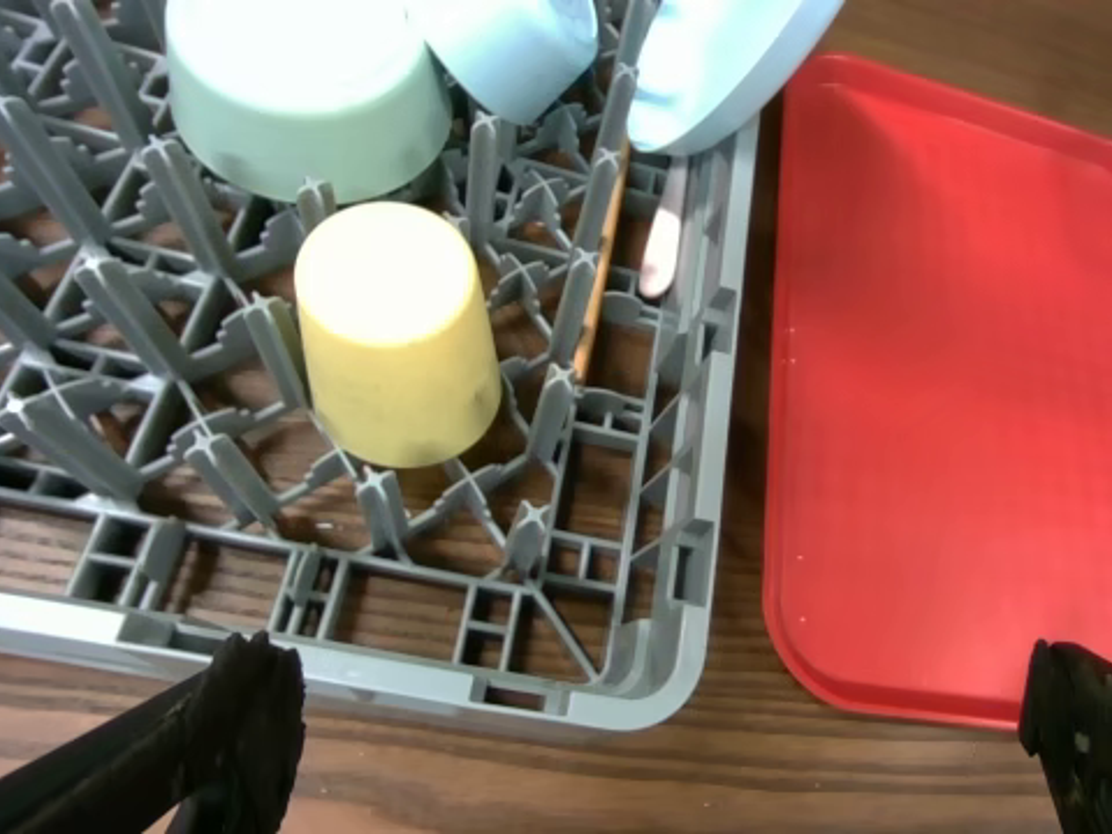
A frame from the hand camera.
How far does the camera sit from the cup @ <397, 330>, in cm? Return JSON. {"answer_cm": 23.6}
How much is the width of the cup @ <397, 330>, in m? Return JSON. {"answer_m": 0.061}
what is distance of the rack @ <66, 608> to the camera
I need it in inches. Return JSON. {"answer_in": 7.8}
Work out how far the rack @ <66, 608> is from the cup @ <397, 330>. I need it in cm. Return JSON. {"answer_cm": 11.5}
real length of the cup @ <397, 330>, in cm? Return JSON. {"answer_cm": 9.9}
